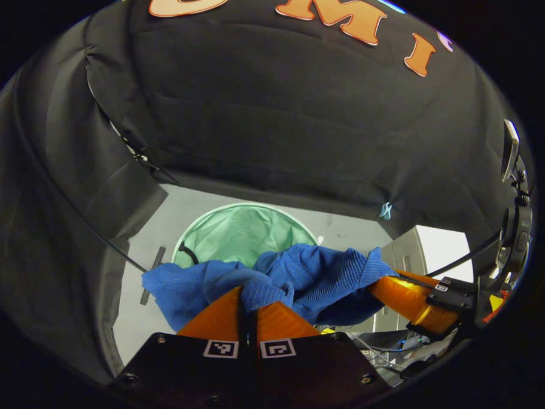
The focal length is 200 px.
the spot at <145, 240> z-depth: 0.74 meters.
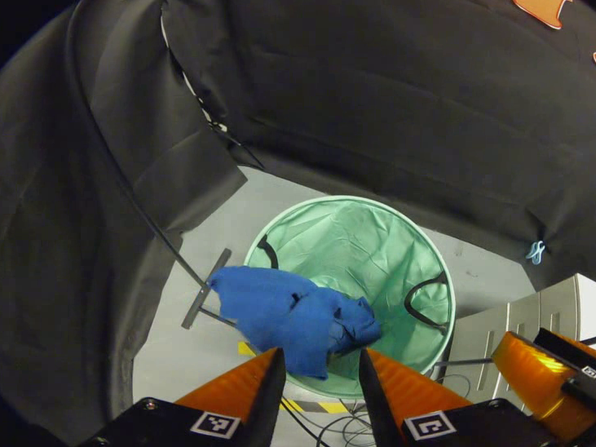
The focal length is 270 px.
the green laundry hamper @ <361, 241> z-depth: 0.58 meters.
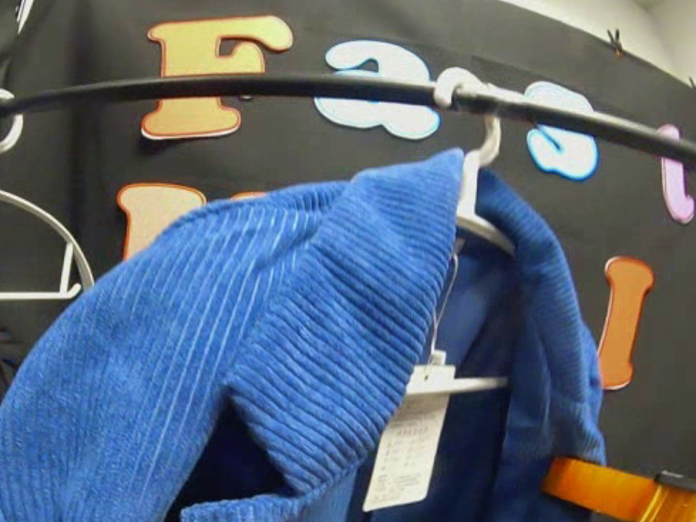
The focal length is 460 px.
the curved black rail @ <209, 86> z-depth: 0.25 meters.
